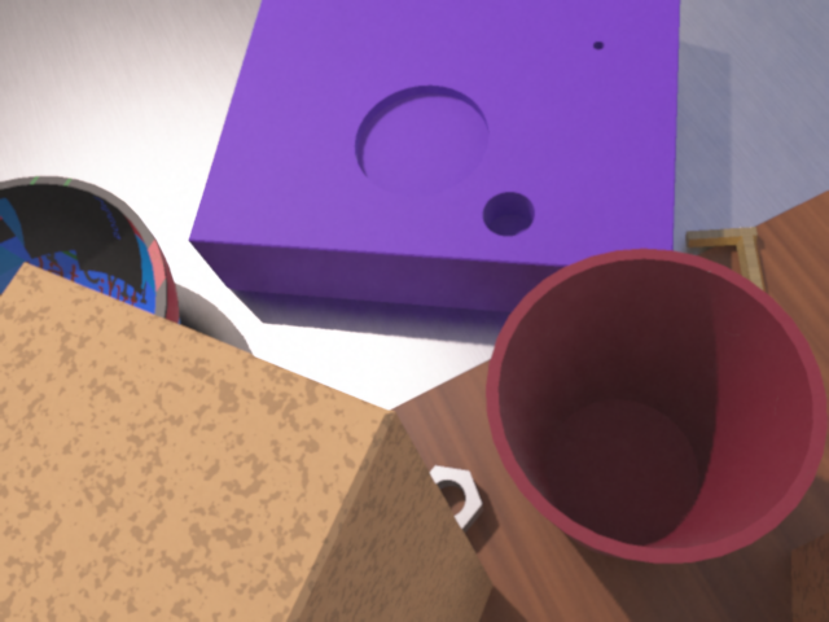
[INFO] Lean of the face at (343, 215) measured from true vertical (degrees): 90
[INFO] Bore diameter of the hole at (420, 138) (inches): 2
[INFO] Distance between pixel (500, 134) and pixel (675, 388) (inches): 4
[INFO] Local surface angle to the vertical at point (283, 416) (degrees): 90
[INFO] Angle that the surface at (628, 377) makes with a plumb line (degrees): 8
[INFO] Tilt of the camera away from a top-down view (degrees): 26
